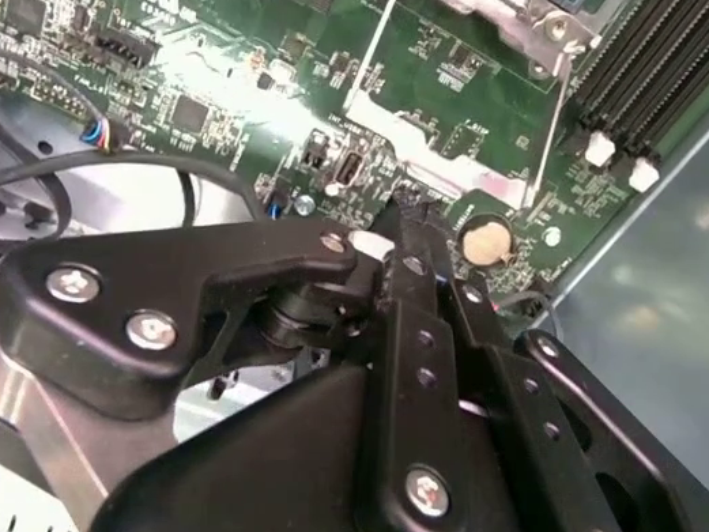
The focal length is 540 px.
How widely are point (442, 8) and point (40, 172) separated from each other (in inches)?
5.81

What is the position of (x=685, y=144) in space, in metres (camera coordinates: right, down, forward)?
(0.121, -0.044, 0.191)

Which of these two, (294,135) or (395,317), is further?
(294,135)

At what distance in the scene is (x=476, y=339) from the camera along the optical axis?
10.9cm

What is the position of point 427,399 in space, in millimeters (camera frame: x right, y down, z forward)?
(11, 19, 77)

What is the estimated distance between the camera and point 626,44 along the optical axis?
175 millimetres

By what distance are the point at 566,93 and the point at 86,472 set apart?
183 mm

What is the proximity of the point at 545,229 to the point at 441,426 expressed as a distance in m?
0.161

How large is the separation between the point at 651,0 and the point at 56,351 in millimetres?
191

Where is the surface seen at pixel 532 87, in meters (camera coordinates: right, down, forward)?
(0.062, -0.062, 0.185)

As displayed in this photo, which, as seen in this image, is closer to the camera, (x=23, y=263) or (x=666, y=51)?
(x=23, y=263)

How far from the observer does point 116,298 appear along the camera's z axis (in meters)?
0.072

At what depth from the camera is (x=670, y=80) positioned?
0.592ft

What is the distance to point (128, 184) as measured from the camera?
22.4 centimetres

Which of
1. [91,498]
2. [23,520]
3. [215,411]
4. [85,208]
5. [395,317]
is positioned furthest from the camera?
[85,208]

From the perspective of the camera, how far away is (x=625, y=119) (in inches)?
7.32

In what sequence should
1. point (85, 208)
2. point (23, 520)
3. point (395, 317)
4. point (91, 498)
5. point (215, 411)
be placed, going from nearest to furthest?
point (91, 498) < point (395, 317) < point (215, 411) < point (23, 520) < point (85, 208)

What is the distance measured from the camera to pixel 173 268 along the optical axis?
8.3 cm

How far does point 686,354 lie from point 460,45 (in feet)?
0.412

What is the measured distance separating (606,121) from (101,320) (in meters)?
0.176

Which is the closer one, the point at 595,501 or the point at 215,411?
the point at 595,501

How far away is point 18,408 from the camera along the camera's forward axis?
0.071 meters

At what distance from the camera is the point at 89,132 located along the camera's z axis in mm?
182
